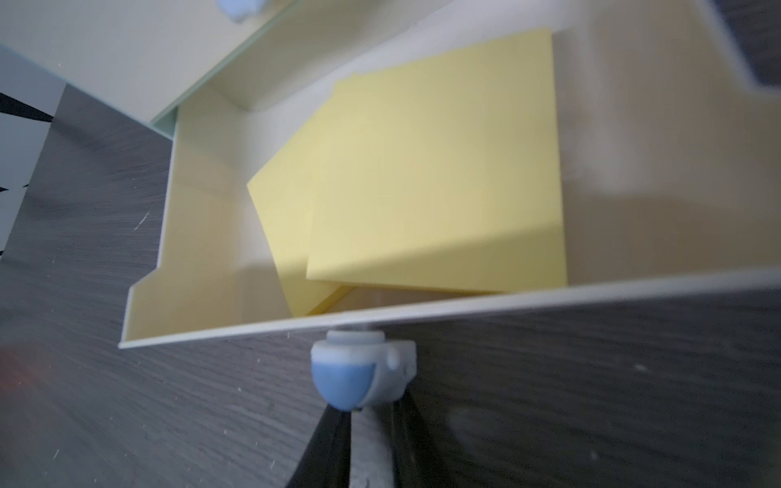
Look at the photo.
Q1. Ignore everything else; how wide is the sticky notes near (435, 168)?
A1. approx. 7 cm

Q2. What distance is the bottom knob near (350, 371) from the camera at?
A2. approx. 7 cm

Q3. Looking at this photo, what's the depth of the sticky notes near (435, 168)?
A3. approx. 8 cm

